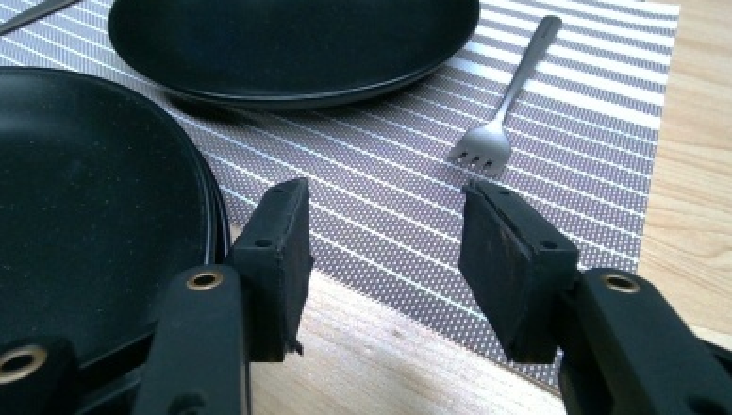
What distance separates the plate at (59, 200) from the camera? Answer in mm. The camera is 148 millimeters from the plate at (59, 200).
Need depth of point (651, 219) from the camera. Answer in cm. Approximately 17.3 centimeters.
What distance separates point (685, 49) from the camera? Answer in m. Its depth is about 0.258 meters.
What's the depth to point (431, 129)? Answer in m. The depth is 0.205 meters.
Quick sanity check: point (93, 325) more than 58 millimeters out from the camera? yes
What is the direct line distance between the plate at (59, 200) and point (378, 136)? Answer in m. Looks like 0.135 meters.
